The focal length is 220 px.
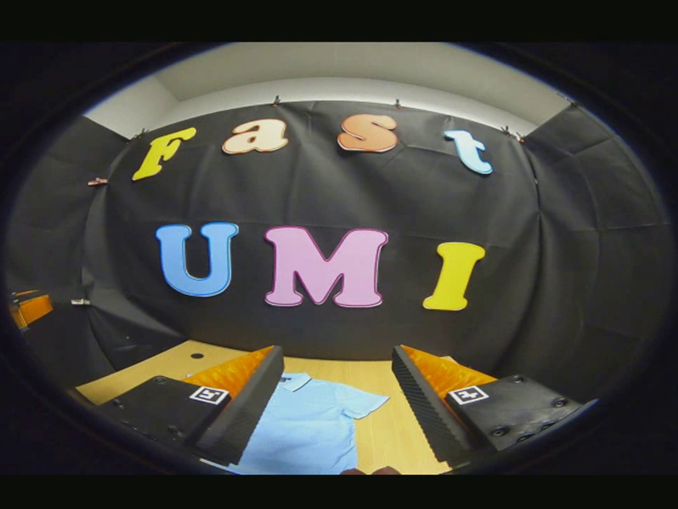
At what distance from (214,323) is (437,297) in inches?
31.55

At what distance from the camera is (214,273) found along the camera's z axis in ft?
2.00

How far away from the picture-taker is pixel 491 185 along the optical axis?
55.6cm

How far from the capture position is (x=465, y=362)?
67.5cm

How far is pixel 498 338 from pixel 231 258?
3.665 feet

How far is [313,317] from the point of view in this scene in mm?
651

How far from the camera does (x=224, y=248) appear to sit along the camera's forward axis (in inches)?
23.42

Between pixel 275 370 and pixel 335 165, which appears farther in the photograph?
pixel 335 165

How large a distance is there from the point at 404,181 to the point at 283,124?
1.445ft

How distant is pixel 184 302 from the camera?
628mm

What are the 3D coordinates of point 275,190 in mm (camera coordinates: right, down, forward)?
(-182, -212, 572)

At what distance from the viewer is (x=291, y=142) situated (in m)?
0.55

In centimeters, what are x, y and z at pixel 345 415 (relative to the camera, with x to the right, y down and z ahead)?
(1.6, 42.8, 36.1)

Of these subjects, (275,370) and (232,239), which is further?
(232,239)

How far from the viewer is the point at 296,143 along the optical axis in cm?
54.9

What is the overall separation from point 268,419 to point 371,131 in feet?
3.11

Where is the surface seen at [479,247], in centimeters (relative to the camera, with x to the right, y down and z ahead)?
(46.8, -3.7, 59.7)

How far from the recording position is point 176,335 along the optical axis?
608 millimetres

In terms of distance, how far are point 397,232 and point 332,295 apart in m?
0.28

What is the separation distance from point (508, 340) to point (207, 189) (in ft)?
4.43

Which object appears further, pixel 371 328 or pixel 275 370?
pixel 371 328
